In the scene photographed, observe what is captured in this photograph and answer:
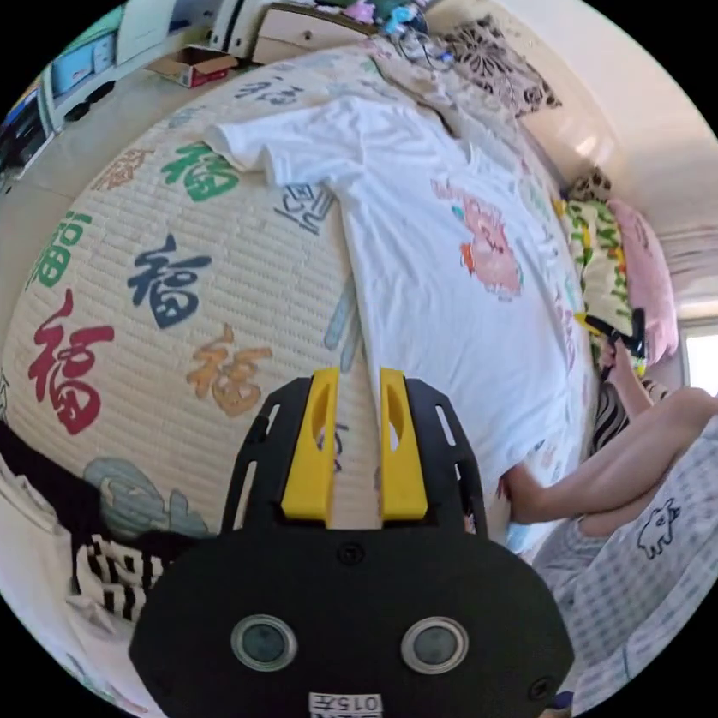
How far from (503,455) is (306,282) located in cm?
39.4

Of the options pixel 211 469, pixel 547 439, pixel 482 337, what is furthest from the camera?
pixel 547 439

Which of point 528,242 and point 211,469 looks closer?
point 211,469

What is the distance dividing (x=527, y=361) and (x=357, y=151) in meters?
0.438

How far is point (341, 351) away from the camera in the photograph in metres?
0.221

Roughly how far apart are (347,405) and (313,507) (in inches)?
6.26

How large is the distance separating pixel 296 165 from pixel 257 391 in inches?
8.90

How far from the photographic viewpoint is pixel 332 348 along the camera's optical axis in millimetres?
217

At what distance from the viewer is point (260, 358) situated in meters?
0.189

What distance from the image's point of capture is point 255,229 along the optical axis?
19.6 centimetres

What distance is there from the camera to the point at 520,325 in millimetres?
372

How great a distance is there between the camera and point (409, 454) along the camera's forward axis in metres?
0.076

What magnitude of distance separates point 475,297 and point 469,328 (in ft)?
0.176

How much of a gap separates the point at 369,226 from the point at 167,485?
1.078 ft

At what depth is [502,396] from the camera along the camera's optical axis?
1.095 ft

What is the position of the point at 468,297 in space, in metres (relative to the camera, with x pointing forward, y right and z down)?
(0.312, 0.154, -0.087)

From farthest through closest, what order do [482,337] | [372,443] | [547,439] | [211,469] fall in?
[547,439], [482,337], [372,443], [211,469]

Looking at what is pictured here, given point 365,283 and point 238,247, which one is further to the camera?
point 365,283

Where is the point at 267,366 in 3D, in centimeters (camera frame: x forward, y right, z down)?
(19.1, -7.6, 0.6)

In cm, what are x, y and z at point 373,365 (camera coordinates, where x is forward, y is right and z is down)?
(23.1, 1.4, 0.6)

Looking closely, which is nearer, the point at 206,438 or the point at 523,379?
the point at 206,438

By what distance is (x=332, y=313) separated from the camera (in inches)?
8.71

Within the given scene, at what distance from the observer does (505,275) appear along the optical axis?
14.48 inches
